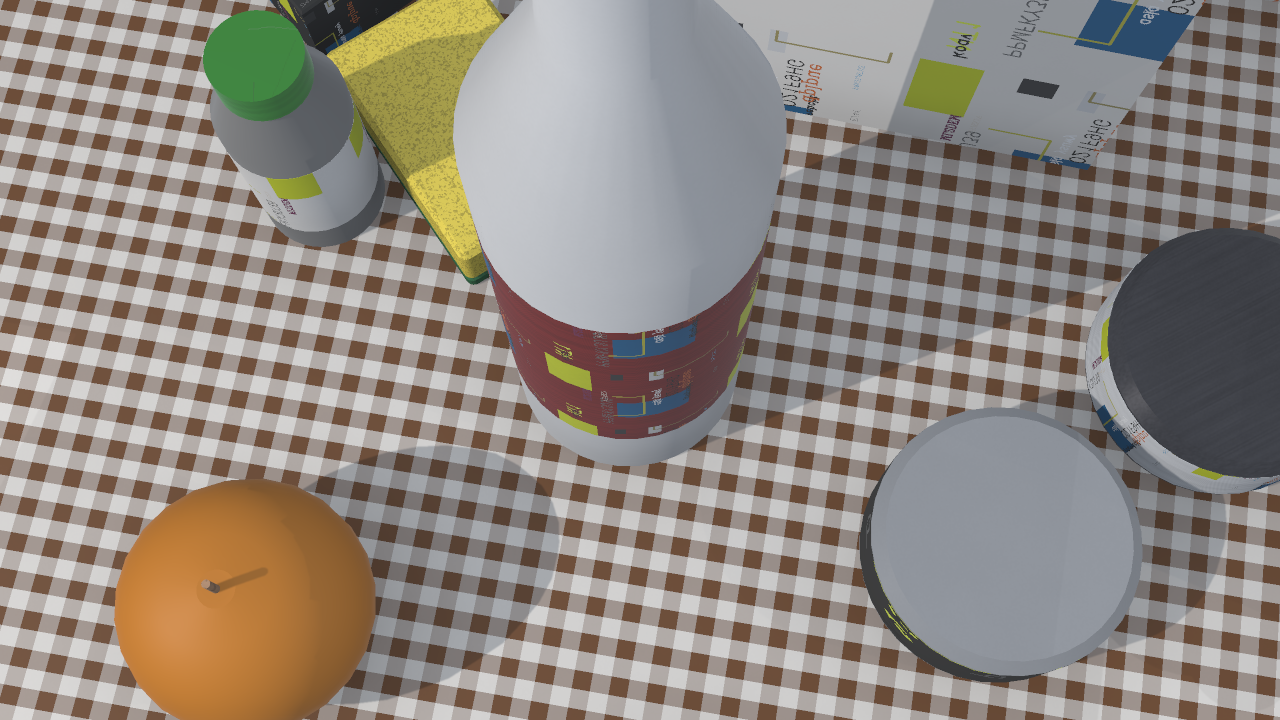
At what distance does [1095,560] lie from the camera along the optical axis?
0.462 metres

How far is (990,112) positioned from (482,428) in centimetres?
20.5

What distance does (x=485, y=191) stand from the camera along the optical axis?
0.327m

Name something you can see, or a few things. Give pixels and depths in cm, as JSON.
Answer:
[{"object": "bottle", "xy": [292, 129], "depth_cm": 45.4}]

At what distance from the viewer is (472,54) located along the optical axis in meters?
0.520

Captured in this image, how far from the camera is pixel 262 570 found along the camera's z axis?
1.402ft

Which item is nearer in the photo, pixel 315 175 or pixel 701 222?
pixel 701 222

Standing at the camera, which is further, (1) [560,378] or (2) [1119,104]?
(2) [1119,104]

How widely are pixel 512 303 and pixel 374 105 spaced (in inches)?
6.48

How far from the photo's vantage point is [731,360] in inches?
17.42

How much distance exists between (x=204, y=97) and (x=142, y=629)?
211 mm

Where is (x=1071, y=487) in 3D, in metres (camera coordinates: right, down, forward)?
(0.136, 0.040, 0.469)

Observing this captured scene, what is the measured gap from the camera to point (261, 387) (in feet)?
1.691

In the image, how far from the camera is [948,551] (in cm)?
46.3

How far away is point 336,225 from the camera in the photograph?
1.688 feet

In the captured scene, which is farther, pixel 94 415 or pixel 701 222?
pixel 94 415

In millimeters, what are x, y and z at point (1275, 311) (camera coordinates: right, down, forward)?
(207, -16, 485)

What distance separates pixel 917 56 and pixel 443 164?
0.532 ft
